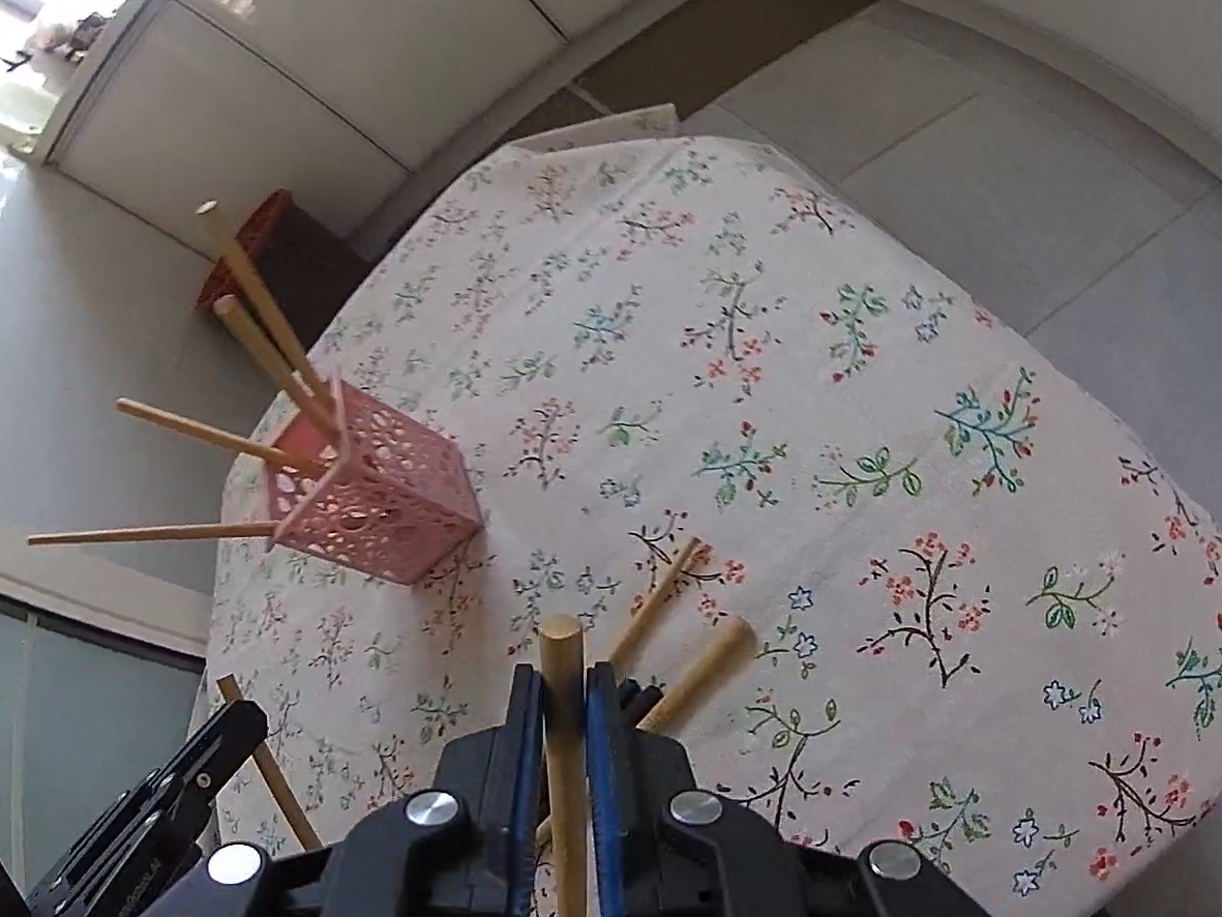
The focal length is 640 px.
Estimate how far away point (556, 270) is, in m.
0.400
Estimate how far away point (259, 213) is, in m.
0.979
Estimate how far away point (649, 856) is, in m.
0.072
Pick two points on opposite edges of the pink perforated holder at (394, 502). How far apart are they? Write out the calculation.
Physical size ≈ 9.1 cm
Edge pixels: (338, 562), (414, 420)
Size in pixels = sqrt((414 - 338)^2 + (562 - 420)^2) = 161 px
